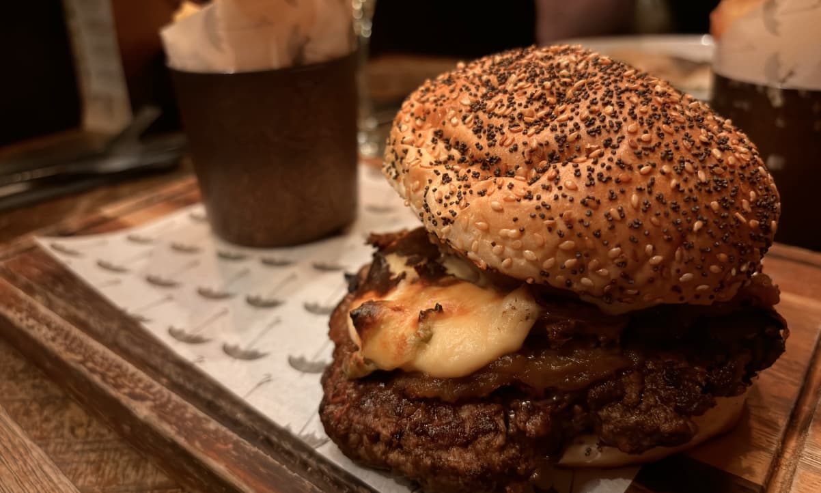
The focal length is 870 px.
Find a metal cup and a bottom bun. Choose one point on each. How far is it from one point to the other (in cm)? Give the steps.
Metal cup: pixel (274, 150), depth ≈ 36.4 cm
Bottom bun: pixel (618, 457), depth ≈ 23.9 cm
Offset in the image plane ≈ 15.0 cm
Depth offset = 36.4 − 23.9 = 12.5 cm
Distance = √(offset in the image plane² + depth offset²) = √(15.0² + 12.5²) = 19.5 cm
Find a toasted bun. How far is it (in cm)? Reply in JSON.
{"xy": [584, 177], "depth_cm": 22.7}
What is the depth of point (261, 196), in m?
0.374
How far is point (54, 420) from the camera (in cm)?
28.4
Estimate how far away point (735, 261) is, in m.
0.227
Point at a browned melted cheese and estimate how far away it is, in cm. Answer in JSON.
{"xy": [437, 322], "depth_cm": 24.3}
